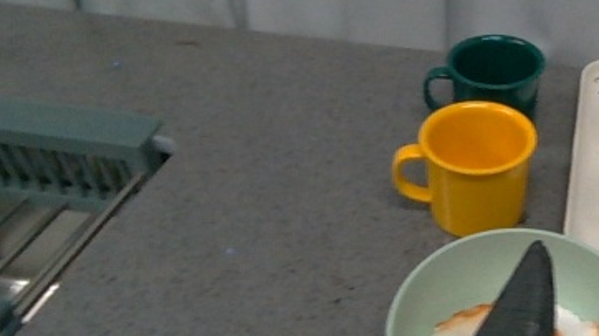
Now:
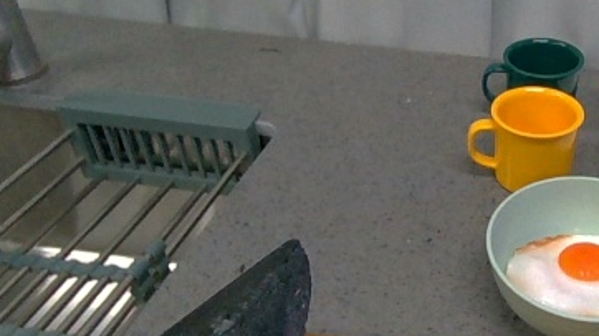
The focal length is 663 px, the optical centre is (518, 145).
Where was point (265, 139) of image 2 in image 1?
[164, 158]
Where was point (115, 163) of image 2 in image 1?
out of view
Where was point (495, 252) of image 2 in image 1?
out of view
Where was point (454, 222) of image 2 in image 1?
[371, 275]
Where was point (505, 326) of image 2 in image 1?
out of view
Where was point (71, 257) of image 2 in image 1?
out of view
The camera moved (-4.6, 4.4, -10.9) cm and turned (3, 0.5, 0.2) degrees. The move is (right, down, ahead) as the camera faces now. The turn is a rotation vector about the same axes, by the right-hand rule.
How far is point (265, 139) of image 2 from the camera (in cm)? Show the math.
Same point in image 1: (164, 158)
Lens distortion: small
With the camera's turn undone = (164, 158) rotated by (-3, -0.5, -0.2) degrees = (156, 194)
Shift in x = 156 − 265 = -109 px
Pixels from centre = 156 − 518 = -362 px
Depth = (focal length × move right − pixels from centre × move ahead) ÷ shift = (663 × (-4.6) − (-362) × (-10.9)) ÷ (-109) = (-3049.8 − 3945.8) ÷ (-109) = -6995.6 ÷ (-109) = 64.2 cm
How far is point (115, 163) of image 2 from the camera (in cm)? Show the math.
Same point in image 1: out of view, so can't triangulate
Estimated depth ≈ 66.5 cm
